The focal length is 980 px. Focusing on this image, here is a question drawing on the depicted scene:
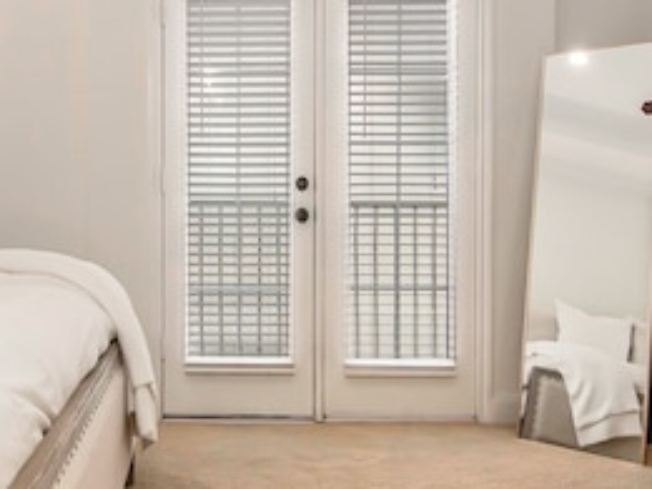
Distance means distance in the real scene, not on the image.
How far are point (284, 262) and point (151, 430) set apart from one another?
1544 mm

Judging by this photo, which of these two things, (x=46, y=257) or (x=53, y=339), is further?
(x=46, y=257)

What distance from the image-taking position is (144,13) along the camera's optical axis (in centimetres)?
411

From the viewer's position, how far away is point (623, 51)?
13.1 feet

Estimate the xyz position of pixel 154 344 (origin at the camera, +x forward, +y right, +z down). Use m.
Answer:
(4.15, -0.74, 0.43)

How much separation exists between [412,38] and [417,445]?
1692 millimetres

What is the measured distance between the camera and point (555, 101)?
4179mm

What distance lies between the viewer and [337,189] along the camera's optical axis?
4238mm

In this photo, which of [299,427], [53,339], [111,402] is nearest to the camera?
[53,339]

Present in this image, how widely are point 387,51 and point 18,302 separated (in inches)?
94.7

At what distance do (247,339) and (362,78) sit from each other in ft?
4.01

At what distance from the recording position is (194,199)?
420 cm

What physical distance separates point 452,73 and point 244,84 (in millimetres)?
882

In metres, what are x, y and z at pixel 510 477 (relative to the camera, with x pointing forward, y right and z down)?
(3.52, 0.62, 0.80)

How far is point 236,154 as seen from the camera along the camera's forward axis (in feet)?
13.8

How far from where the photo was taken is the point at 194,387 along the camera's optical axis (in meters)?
4.21

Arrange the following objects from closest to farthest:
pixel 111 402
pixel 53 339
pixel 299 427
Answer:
1. pixel 53 339
2. pixel 111 402
3. pixel 299 427

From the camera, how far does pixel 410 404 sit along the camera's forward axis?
170 inches

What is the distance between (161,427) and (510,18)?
2.25 m

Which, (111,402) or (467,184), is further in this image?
(467,184)

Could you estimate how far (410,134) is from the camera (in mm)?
4282

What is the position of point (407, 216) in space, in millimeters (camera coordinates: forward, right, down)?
(4295, 334, -119)

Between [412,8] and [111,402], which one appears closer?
[111,402]
